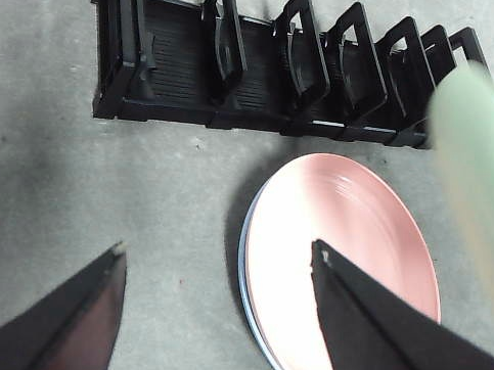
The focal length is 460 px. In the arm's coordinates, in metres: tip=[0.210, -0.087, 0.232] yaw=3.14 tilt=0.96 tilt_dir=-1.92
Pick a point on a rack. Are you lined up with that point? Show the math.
Rack: pixel (283, 72)
Going straight down, the gripper lands at: (72, 346)
Offset right in the picture ~ 0.156 m
Offset up in the picture ~ 0.246 m
Picture right, in the arm's axes = (cos(yaw), sin(yaw)) = (cos(3.14), sin(3.14)) = (-1.000, 0.002)
Picture up, in the arm's axes = (-sin(yaw), cos(yaw)) = (-0.002, -1.000)
Move = offset right * picture right + offset up * picture up = 0.156 * (-1.000, 0.002) + 0.246 * (-0.002, -1.000) = (-0.156, -0.246) m
Goal = tip + move = (0.210, -0.087) + (-0.156, -0.246) = (0.054, -0.333) m
Distance to move = sqrt((-0.156)**2 + (-0.246)**2) = 0.291 m
Lined up (within 0.02 m)? 0.291 >= 0.02, so no
